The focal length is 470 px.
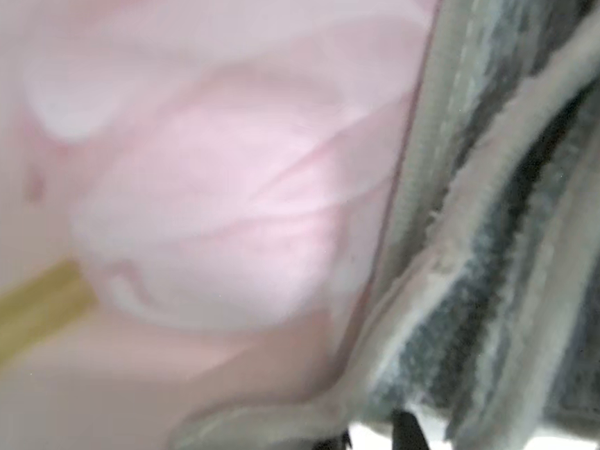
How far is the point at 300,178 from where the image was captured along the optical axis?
0.231 ft

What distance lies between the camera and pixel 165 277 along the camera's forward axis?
0.066 metres

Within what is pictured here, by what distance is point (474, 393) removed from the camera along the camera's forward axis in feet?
0.327

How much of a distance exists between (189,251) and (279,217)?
1.3 centimetres

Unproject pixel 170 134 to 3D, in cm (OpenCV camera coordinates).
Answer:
(-1.5, -1.0, 5.8)

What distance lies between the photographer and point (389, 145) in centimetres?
7.7

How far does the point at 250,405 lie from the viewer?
84mm

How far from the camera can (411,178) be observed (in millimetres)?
81

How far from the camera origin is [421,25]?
2.69 inches

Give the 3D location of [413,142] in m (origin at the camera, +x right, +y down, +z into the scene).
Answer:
(0.020, -0.014, 0.078)

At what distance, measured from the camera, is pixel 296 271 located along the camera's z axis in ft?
0.255

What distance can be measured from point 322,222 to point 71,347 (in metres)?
0.036

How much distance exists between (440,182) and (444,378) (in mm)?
41

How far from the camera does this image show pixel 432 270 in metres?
0.085

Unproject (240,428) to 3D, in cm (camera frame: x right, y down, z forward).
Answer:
(-0.9, 3.1, 8.3)

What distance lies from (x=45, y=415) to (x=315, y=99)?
1.98 inches

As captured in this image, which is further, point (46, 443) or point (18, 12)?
point (46, 443)

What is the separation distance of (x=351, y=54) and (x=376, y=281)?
0.136 ft
